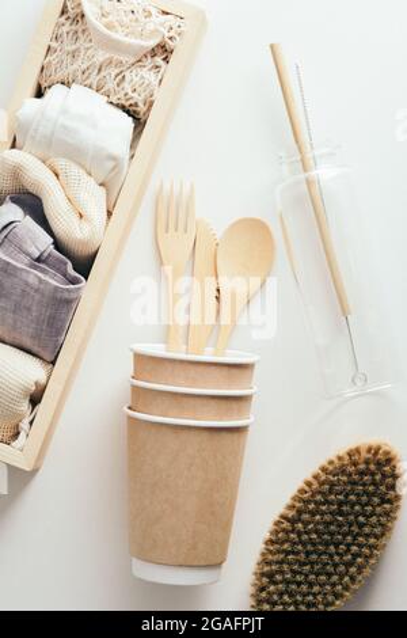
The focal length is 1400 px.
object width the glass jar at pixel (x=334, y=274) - 2.0 in
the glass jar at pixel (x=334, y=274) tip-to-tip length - 6.5 in
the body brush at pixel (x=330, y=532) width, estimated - 2.7 in
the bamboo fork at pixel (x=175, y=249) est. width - 0.9 in
